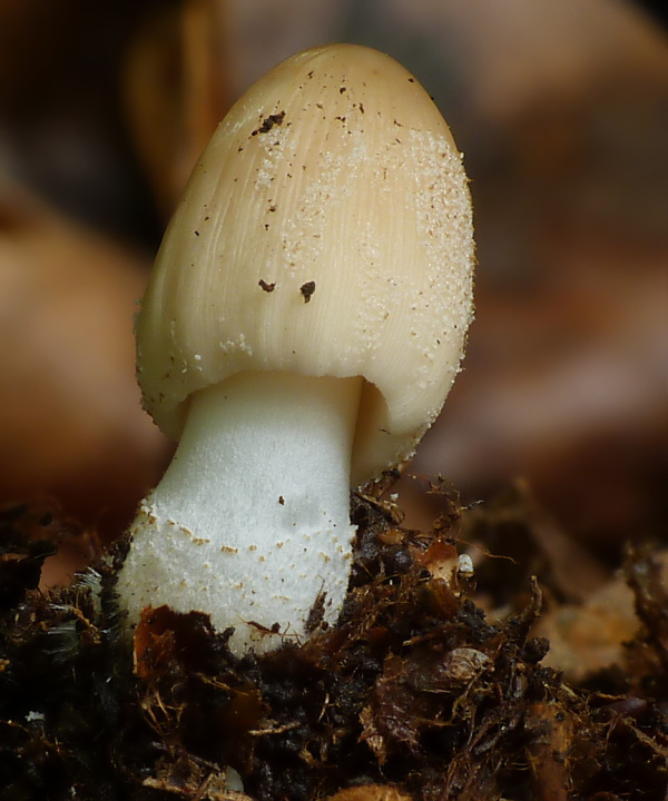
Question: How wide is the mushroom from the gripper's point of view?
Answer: 0.019 m.

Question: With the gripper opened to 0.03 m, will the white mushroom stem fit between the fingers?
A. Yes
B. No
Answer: A

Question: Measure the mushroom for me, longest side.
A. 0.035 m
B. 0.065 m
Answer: A

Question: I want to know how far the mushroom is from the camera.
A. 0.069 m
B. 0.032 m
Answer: A

